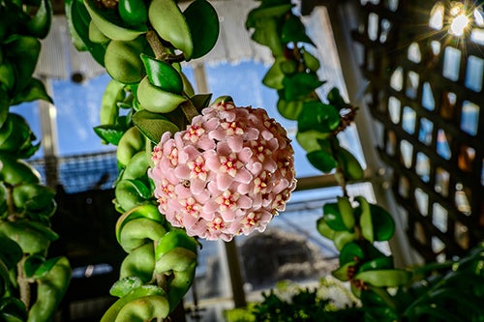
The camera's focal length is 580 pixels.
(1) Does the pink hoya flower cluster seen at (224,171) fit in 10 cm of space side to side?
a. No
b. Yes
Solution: b. Yes
